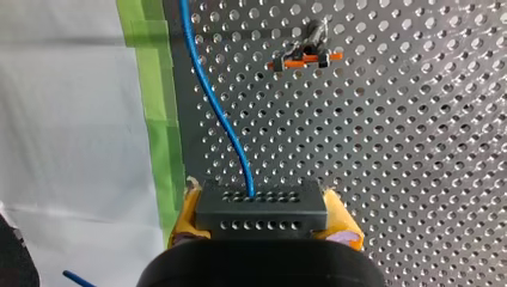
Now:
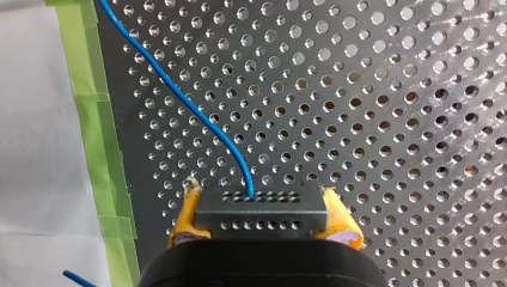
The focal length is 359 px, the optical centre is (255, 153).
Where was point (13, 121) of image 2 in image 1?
[83, 132]
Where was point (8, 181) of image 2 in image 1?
[73, 177]
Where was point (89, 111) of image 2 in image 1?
[158, 133]
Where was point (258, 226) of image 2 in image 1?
moved
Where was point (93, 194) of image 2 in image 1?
[156, 195]
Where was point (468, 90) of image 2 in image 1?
[462, 145]
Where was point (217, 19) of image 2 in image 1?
[277, 76]
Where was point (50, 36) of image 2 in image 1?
[127, 70]
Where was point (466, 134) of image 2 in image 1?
[457, 175]
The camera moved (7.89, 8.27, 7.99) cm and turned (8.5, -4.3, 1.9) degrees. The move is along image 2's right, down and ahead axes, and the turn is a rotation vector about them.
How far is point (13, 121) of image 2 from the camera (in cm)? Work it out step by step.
Match in image 1: (83, 132)
Lens distortion: small
With the camera's turn undone = (83, 132) rotated by (-8.5, 4.3, -1.9) degrees = (115, 190)
Shift in x = 115 - 13 = 102 px
Pixels from centre = 115 - 255 = -140 px
Depth = (focal length * move right - pixels from centre * move ahead) / shift = (359 * 7.89 - (-140) * 7.99) / 102 = (2832.51 - (-1118.6)) / 102 = 3951.11 / 102 = 38.7 cm
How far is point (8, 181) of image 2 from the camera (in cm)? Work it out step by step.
Match in image 1: (73, 177)
Lens distortion: small
With the camera's turn undone = (73, 177) rotated by (-8.5, 4.3, -1.9) degrees = (104, 235)
Shift in x = 104 - 8 = 96 px
Pixels from centre = 104 - 255 = -151 px
Depth = (focal length * move right - pixels from centre * move ahead) / shift = (359 * 7.89 - (-151) * 7.99) / 96 = (2832.51 - (-1206.49)) / 96 = 4039 / 96 = 42.1 cm
